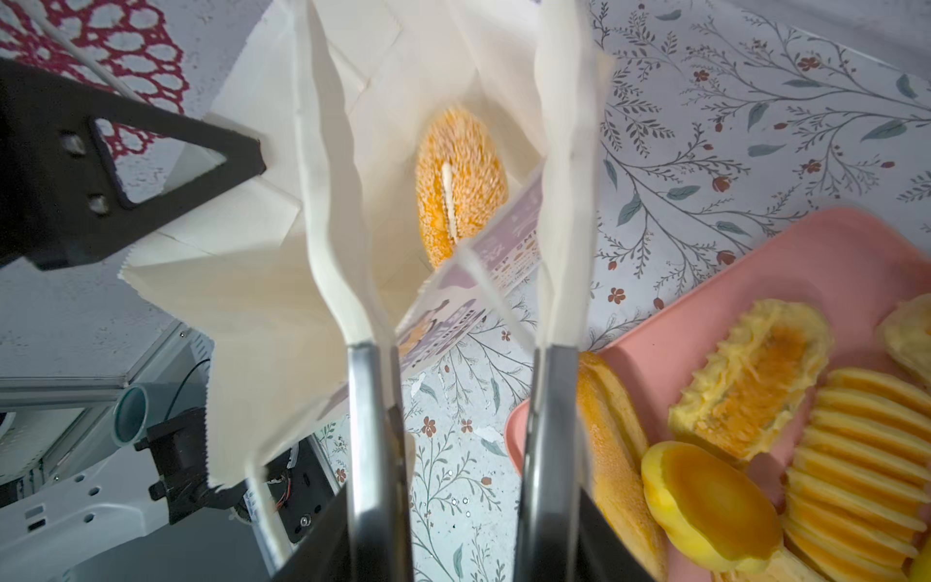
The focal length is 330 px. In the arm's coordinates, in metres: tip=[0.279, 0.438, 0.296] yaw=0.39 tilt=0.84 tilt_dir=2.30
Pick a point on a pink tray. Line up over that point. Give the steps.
Pink tray: at (842, 263)
Where the gripper would land: (458, 469)
Error right in the image ≈ 0.261 m
Error up in the image ≈ 0.123 m
Image right, in the arm's axes = (cos(yaw), sin(yaw)) = (cos(0.39), sin(0.39)) = (0.925, 0.380)
Image up, in the arm's axes = (-sin(yaw), cos(yaw)) = (-0.380, 0.925)
Move = error right × image right + error up × image up = 0.261 × (0.925, 0.380) + 0.123 × (-0.380, 0.925) = (0.195, 0.213) m
Target = tip + move = (0.279, 0.438) + (0.195, 0.213) = (0.474, 0.651) m
Distance to move = √(0.195² + 0.213²) = 0.289 m
Lined up to begin with (within 0.02 m)? 0.289 ≥ 0.02, so no
